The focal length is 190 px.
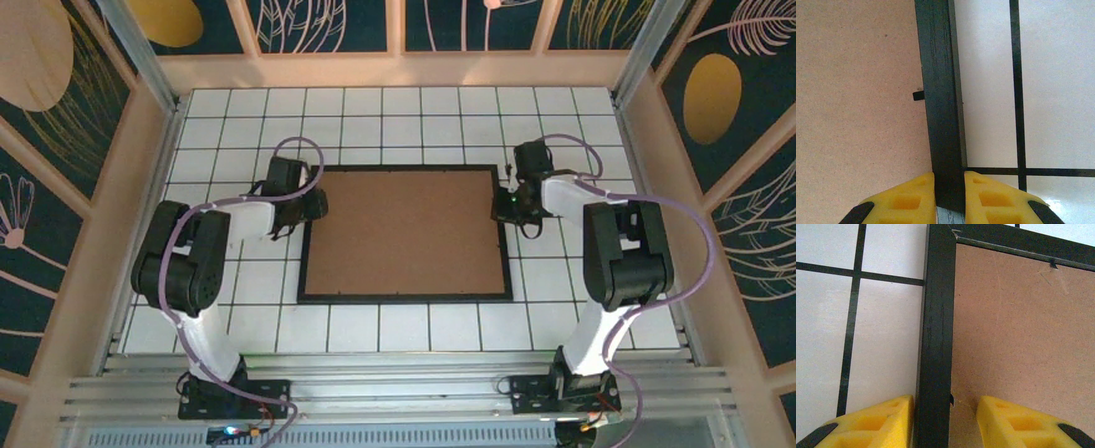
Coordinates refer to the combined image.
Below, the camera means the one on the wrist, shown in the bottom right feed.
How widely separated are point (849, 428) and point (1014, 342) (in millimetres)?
97

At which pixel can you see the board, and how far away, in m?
[1020,326], 0.118 m

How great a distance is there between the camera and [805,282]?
0.091 m

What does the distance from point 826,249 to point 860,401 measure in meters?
0.080

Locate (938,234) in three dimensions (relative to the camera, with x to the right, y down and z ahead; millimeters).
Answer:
(-3, -58, 102)

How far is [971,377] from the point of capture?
0.345 ft

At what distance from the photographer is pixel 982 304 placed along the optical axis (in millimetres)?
113

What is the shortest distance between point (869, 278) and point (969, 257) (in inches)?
2.39

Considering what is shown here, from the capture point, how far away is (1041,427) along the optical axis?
0.065 meters

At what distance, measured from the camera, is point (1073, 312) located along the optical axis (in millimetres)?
130

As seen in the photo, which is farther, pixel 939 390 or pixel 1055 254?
pixel 1055 254

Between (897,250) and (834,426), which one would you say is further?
(897,250)

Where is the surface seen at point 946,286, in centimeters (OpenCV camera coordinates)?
(0.1, -2.7, 10.0)

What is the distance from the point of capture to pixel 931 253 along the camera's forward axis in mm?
100

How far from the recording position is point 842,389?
3.52 inches

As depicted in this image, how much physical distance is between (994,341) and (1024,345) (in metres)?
0.021

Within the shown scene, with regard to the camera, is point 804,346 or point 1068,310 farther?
point 1068,310

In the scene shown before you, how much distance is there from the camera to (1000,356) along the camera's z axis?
0.112 metres
